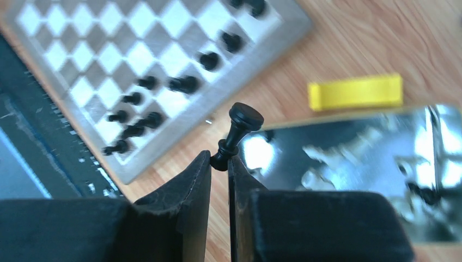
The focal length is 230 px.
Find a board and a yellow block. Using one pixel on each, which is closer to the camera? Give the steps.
Board: at (100, 43), depth ~ 27.8 cm
Yellow block: at (371, 91), depth ~ 21.4 cm
Compare the depths: 21.4 < 27.8
Closer to the camera: yellow block
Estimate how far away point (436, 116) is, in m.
0.213
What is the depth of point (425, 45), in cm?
20.9
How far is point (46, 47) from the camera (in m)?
0.304
